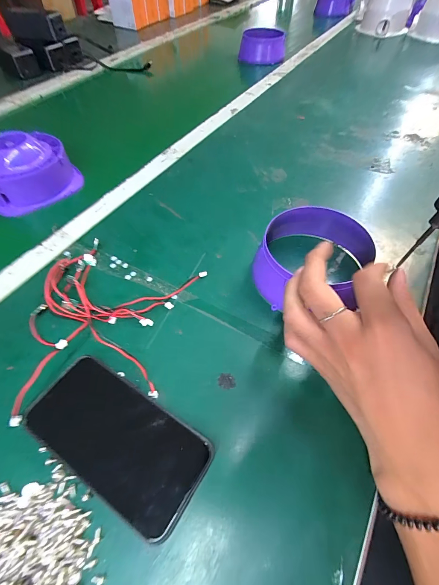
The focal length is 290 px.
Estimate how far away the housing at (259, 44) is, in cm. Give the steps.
Edges: (239, 47), (285, 47)
Physical span across the line of sight ~ 12.3 cm
Span in the image = 285 - 239 = 46 px
Distance = focal length * physical span / span in the image = 290 * 12.3 / 46 = 77.5 cm
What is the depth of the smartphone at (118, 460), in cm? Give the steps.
Edges: (57, 379), (188, 502)
Physical span across the line of sight ~ 14.3 cm
Span in the image = sqrt((188 - 57)**2 + (502 - 379)**2) = 180 px
Distance = focal length * physical span / span in the image = 290 * 14.3 / 180 = 23.0 cm
